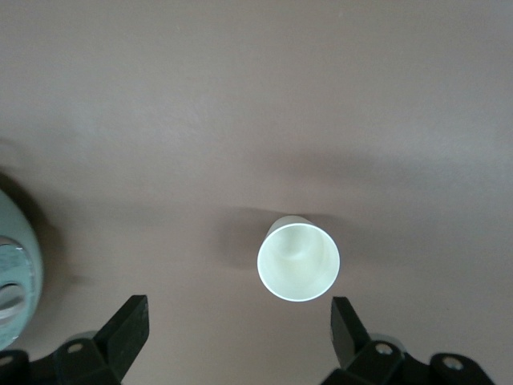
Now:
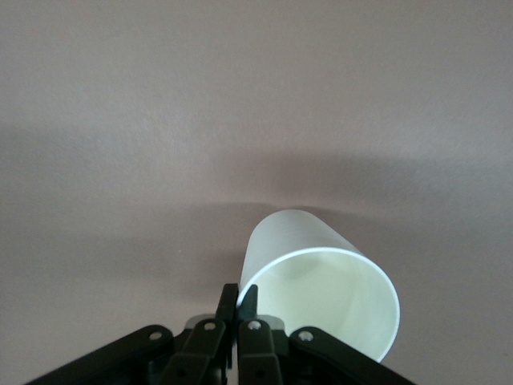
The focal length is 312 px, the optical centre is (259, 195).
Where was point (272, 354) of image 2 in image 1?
on the gripper
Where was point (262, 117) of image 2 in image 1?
[289, 150]
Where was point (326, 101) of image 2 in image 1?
[331, 141]
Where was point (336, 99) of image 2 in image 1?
[337, 140]
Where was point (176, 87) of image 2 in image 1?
[235, 131]
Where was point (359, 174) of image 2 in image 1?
[351, 188]
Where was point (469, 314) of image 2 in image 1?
[423, 282]
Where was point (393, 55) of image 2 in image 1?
[375, 112]
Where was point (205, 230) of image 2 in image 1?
[250, 222]
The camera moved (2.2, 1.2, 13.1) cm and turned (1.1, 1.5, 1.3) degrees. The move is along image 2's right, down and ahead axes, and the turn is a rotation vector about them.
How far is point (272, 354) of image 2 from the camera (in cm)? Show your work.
Match in image 1: it moves with the camera, so can't triangulate
Estimated depth ~ 9.8 cm
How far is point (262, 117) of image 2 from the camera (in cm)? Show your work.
Match in image 1: (289, 150)
Lens distortion: small
With the camera's turn undone = (289, 150) rotated by (-1.1, -1.5, -1.3) degrees = (280, 156)
Shift in y = 156 - 117 = 39 px
Pixels from centre = 156 - 195 = -39 px
Depth = (focal length * move down - pixels from centre * move ahead) / shift = (312 * 1.2 - (-39) * 13.1) / 39 = (374.4 - (-510.9)) / 39 = 885.3 / 39 = 22.7 cm
